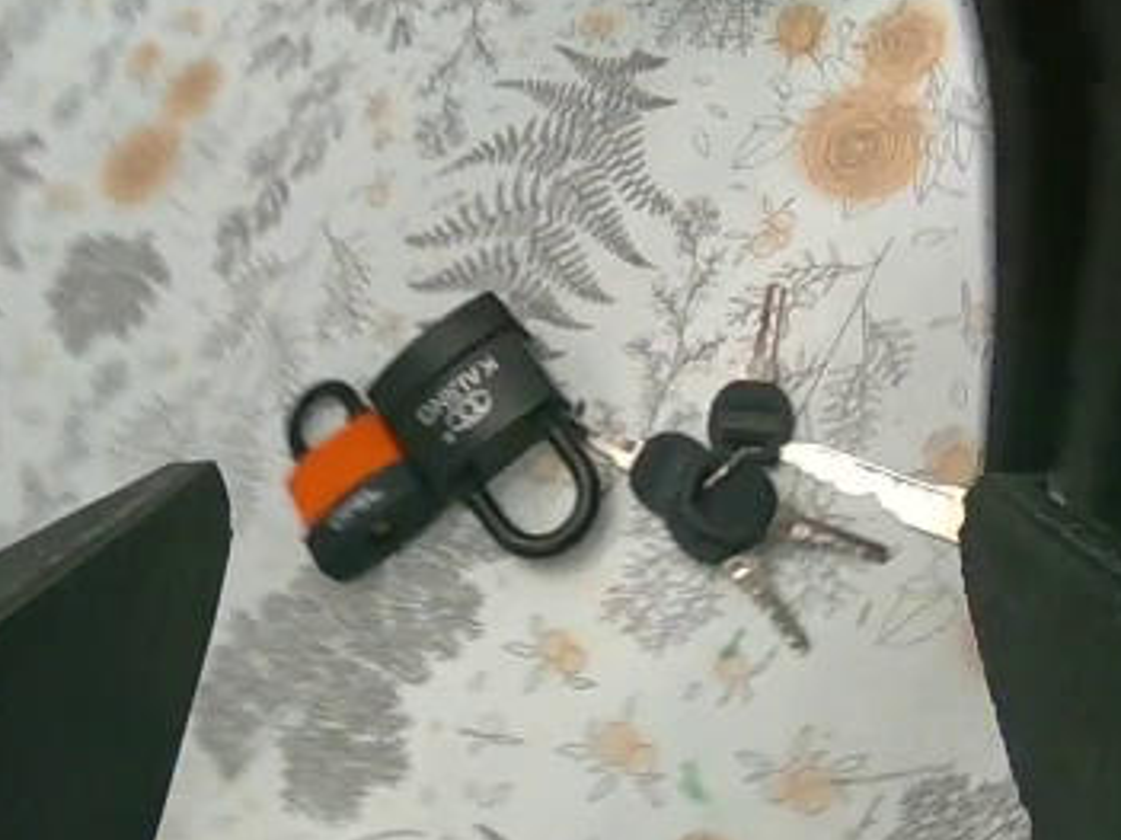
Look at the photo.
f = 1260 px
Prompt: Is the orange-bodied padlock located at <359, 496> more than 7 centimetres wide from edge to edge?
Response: No

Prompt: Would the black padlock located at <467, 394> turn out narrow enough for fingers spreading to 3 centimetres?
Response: No

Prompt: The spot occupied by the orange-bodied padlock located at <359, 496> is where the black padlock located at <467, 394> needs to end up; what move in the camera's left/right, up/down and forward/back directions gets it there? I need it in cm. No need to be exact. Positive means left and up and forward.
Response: [4, -3, 0]

